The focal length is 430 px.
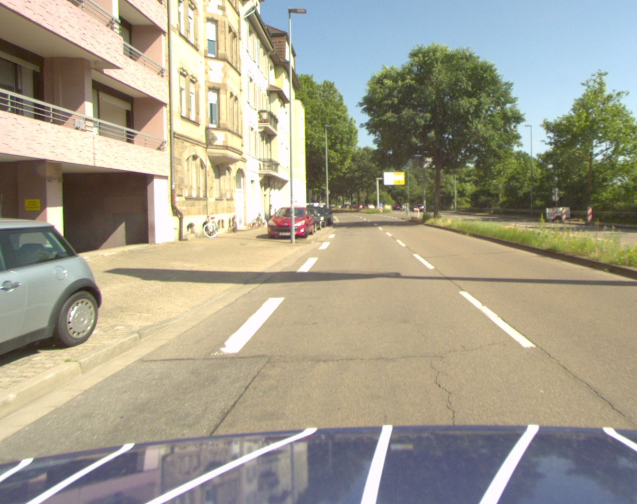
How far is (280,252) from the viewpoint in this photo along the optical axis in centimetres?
1691

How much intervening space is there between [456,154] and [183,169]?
2439 cm

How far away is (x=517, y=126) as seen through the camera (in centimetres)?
2953

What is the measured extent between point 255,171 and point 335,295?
2351cm

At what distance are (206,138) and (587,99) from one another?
30.6 meters

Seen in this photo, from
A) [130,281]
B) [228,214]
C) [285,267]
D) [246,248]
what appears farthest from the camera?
[228,214]

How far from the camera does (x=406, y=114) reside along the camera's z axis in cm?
2716

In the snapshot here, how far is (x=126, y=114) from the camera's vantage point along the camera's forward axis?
17156 mm

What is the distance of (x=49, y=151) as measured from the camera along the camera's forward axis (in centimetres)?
1160

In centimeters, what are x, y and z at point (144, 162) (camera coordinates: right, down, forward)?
(-587, -317, 1597)

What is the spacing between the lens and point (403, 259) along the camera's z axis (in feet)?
41.9

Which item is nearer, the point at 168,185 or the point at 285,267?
the point at 285,267

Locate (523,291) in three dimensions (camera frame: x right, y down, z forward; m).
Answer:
(3.68, 0.73, 7.33)

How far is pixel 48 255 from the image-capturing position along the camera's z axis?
5.16 m

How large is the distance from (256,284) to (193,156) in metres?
11.5

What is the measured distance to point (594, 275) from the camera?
827 cm

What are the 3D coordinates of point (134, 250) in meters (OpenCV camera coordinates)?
(-6.56, -0.16, 17.30)

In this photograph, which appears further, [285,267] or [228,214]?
[228,214]

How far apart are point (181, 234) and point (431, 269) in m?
11.5

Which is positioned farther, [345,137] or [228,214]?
[345,137]

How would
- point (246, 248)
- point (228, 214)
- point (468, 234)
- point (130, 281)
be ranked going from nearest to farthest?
point (130, 281), point (246, 248), point (468, 234), point (228, 214)

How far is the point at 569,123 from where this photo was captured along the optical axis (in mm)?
32347

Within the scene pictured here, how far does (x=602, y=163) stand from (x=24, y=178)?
125 feet
